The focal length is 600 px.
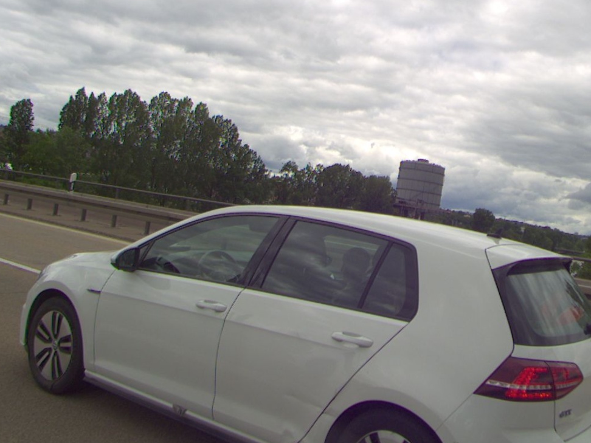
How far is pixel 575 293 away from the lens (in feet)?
7.73

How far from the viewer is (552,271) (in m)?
2.45

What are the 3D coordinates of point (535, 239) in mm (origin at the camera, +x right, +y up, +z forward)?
(1277, -92, 3016)

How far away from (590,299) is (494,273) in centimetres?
41

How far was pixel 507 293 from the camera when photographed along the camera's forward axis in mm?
2578

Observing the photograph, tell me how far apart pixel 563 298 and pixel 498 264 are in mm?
321

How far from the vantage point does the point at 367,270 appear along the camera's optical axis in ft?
9.52

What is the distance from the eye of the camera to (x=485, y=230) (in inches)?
129

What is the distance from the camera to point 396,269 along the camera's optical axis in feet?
9.92

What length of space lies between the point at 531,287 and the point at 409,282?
2.60ft

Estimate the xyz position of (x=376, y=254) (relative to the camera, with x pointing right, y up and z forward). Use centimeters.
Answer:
(41, -16, 293)

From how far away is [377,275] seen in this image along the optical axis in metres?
2.92

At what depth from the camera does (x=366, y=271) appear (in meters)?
2.91

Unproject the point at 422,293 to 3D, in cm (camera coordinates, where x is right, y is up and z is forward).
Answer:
(82, -44, 374)

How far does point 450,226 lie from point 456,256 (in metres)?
0.29

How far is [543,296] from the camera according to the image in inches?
94.4
